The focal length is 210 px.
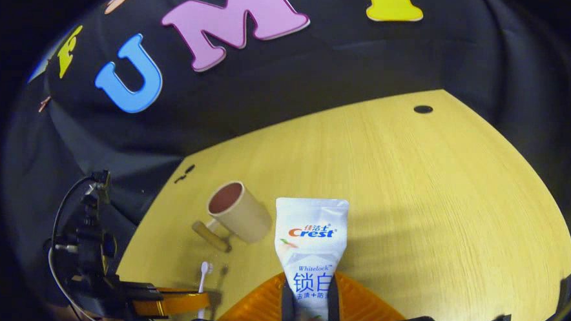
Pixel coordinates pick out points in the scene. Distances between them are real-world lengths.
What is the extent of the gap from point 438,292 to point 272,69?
690 mm

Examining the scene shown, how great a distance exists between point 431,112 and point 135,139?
44.16 inches

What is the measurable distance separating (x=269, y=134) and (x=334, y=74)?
0.31m

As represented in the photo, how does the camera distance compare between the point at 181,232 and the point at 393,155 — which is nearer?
the point at 393,155

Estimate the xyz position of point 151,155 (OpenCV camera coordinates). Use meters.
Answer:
(-0.639, -0.045, 0.842)

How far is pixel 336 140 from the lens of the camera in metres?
0.51

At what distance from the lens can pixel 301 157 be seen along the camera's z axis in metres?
0.52

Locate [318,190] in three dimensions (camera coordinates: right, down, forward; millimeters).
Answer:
(64, 65, 394)

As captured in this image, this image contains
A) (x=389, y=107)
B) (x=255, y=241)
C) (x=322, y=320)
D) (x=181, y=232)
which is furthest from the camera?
(x=389, y=107)

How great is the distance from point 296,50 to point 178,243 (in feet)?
2.23

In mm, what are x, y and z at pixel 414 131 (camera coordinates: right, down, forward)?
(294, -86, 411)

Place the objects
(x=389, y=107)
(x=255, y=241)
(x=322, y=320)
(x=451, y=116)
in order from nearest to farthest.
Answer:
(x=322, y=320), (x=255, y=241), (x=451, y=116), (x=389, y=107)

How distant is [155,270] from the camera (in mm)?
398

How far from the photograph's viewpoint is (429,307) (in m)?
0.13

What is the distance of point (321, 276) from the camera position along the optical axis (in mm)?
108

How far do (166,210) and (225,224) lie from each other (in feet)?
1.49

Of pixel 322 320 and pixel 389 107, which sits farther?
pixel 389 107

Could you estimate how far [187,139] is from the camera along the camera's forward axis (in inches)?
31.57

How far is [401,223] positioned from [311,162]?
0.27 m

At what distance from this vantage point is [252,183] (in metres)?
0.51

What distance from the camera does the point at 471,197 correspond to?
0.22 metres

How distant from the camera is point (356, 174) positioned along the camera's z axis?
38.4 cm

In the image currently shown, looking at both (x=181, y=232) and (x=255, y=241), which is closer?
(x=255, y=241)
